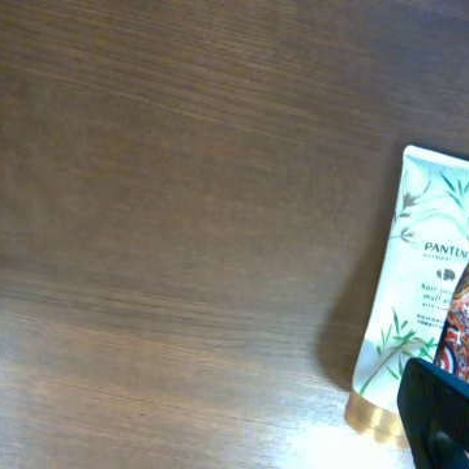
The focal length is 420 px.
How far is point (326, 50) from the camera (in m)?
0.297
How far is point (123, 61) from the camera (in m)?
0.298
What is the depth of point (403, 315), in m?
0.308
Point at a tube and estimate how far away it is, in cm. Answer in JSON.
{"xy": [448, 188], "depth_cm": 29.6}
